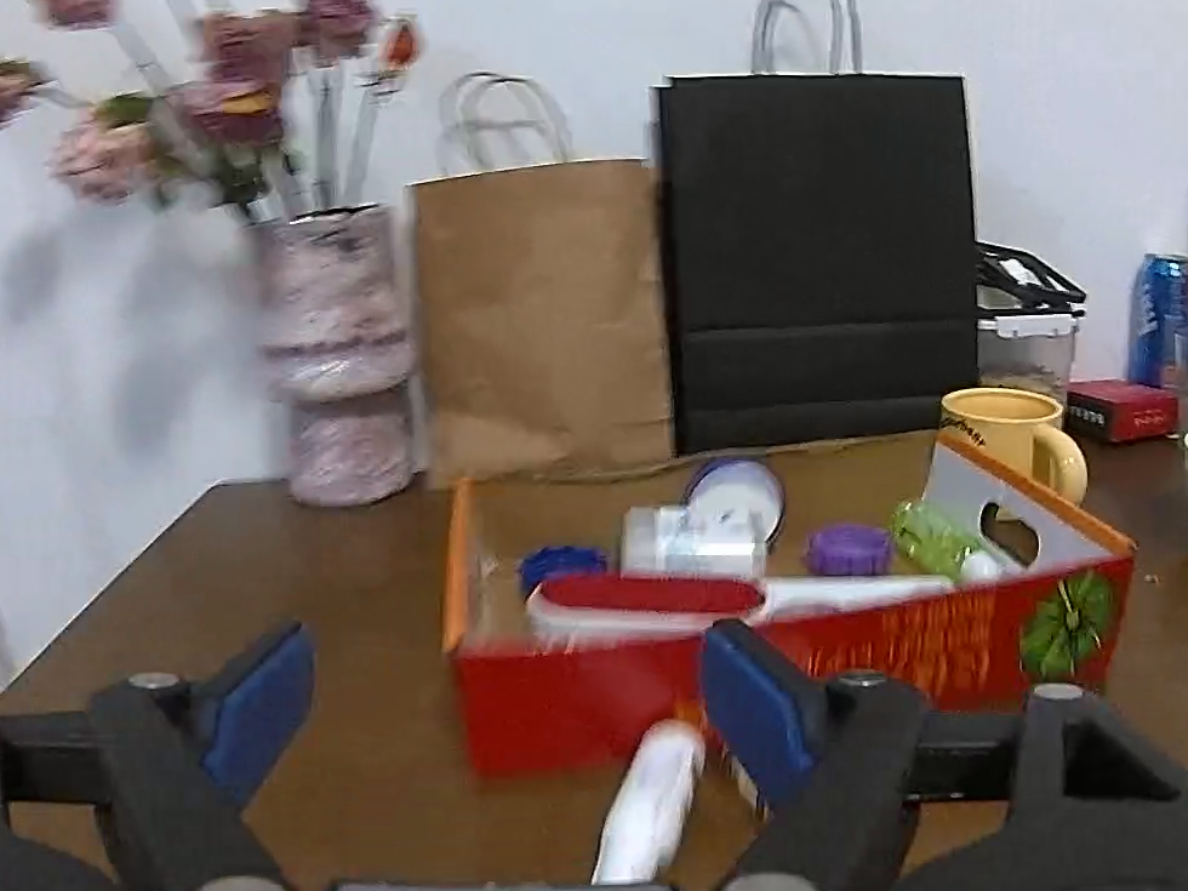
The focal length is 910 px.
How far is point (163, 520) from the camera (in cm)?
88.4
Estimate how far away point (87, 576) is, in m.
0.91
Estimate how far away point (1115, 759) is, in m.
0.08
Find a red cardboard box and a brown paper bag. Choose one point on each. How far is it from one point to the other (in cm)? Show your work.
Red cardboard box: at (537, 707), depth ≈ 35.7 cm
Brown paper bag: at (544, 346), depth ≈ 73.9 cm
Difference in the image plane ≈ 17.6 cm
Depth difference = 73.9 - 35.7 = 38.2 cm
Total distance = √(difference in the image plane² + depth difference²) = √(17.6² + 38.2²) = 42.1 cm
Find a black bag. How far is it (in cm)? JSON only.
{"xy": [820, 252], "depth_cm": 66.7}
